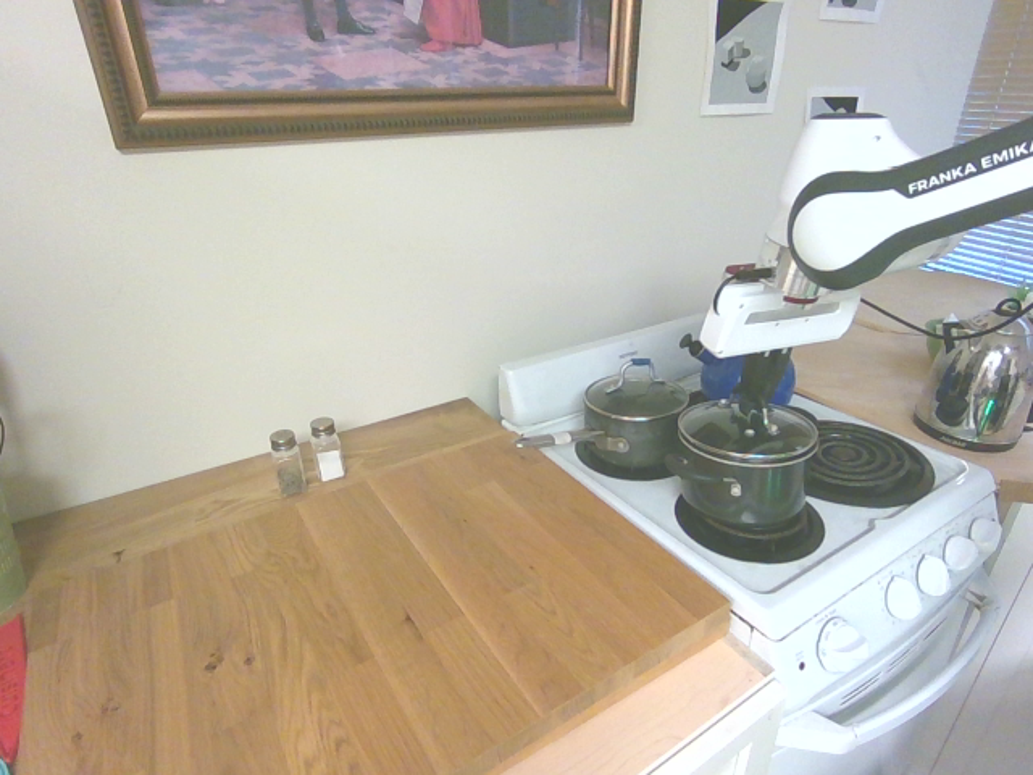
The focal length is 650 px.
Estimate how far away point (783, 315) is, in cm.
71.9
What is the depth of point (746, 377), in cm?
78.4
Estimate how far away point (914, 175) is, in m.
0.485
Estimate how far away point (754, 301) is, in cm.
68.6
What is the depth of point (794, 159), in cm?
63.6
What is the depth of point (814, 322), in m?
0.740
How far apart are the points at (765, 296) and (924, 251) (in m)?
0.158
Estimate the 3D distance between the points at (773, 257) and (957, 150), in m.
0.223
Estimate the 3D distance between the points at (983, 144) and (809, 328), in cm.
30.9
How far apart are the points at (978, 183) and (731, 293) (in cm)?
25.3
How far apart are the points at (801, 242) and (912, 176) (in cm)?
9.4
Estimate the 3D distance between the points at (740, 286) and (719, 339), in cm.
6.0
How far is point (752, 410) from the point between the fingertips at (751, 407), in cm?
1.5
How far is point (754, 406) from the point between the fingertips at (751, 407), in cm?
1.9
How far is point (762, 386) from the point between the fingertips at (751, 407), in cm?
4.1
